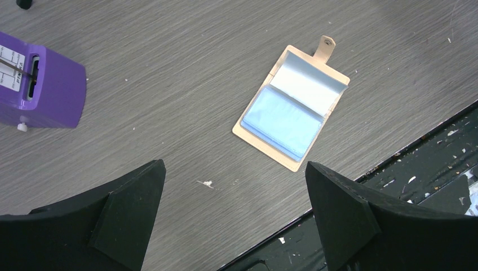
Work out how far the purple stand is from the camera's viewpoint. Tell me briefly.

The camera is 0.283 m from the purple stand.

Work out how far the card holder at x=281, y=121 is from the camera's viewpoint. Tell me briefly.

The camera is 0.329 m from the card holder at x=281, y=121.

What's the minimum gripper opening that fits around the card holder at x=281, y=121? Tell me briefly.

Probably around 0.103 m.

Could you tell me how long the card holder at x=281, y=121 is in the real world? Tell me briefly.

It comes to about 0.173 m.

